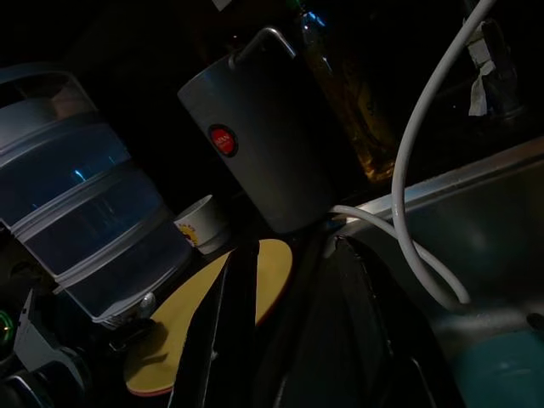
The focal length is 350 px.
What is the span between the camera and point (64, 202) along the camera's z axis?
1.744 feet

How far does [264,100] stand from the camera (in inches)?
16.99

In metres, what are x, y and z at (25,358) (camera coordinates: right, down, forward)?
(-0.249, 0.168, 0.340)

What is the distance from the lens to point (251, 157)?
451mm

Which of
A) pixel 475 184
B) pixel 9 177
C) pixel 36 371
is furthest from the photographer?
pixel 9 177

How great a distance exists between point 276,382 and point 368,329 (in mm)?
254

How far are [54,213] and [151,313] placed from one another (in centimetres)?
22.0

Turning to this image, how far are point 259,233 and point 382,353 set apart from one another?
1.665 ft

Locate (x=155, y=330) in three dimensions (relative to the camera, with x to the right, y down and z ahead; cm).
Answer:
(-14.2, 16.9, 41.4)

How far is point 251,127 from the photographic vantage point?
0.435 m

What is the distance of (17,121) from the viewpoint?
1.687 feet

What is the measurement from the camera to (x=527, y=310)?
0.421 metres

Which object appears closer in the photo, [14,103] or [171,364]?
[171,364]

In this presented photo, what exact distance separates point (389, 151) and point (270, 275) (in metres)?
0.237

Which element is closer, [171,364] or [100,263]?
[171,364]

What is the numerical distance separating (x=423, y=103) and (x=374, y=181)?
0.609 ft

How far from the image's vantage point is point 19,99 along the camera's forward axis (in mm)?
522

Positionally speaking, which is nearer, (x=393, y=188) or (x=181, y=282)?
(x=393, y=188)

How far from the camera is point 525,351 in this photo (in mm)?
380

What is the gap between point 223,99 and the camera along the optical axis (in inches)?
16.79

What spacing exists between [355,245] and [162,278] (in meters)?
0.549

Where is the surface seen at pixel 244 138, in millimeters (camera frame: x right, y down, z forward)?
(-34, -72, 441)

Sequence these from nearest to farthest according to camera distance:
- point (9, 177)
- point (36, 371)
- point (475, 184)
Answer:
point (36, 371), point (475, 184), point (9, 177)
